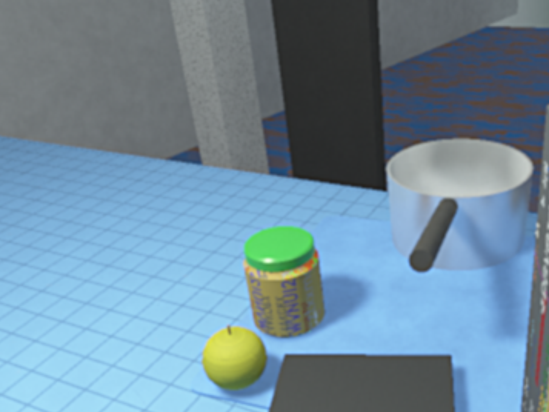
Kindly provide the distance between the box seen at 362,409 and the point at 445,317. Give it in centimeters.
17 cm
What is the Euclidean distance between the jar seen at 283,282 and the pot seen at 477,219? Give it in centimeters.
23 cm
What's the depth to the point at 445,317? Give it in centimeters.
66 cm
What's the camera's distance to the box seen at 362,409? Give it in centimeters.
53 cm
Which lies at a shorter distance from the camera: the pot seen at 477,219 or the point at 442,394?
The point at 442,394
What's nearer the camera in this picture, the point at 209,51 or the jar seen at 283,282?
The jar seen at 283,282
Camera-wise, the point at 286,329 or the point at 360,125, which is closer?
The point at 286,329
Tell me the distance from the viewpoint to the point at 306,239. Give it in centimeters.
65 cm
